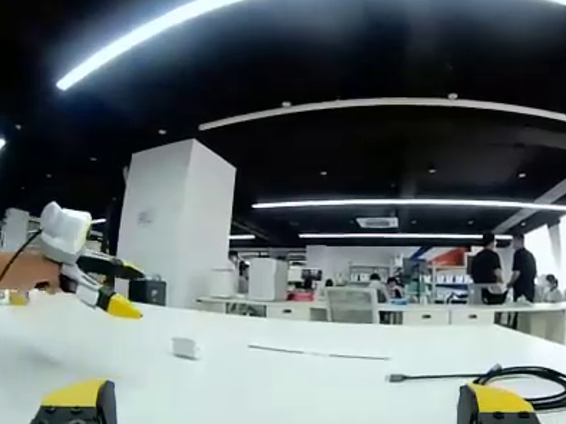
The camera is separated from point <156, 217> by 133.7 inches.
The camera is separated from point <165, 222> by 131.2 inches.
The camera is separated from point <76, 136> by 135.9 inches.
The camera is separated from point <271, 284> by 108.2 inches.
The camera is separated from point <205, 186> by 145.9 inches.
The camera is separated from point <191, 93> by 118.1 inches.
